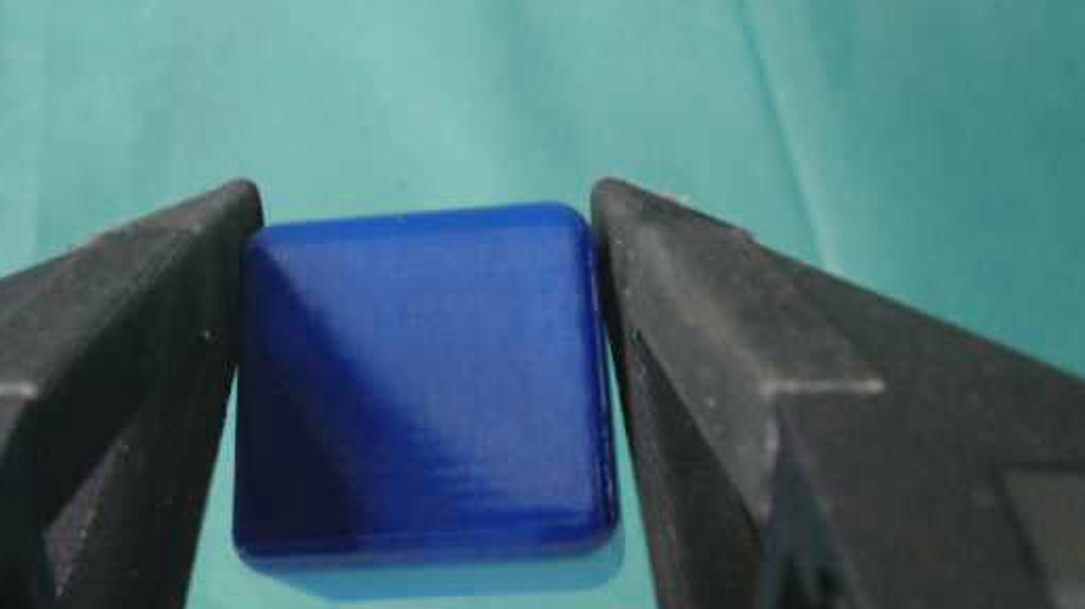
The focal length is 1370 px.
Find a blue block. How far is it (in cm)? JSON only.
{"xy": [424, 408], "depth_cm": 13.4}
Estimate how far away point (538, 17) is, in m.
0.450
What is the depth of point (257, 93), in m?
0.440
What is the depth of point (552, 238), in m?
0.139
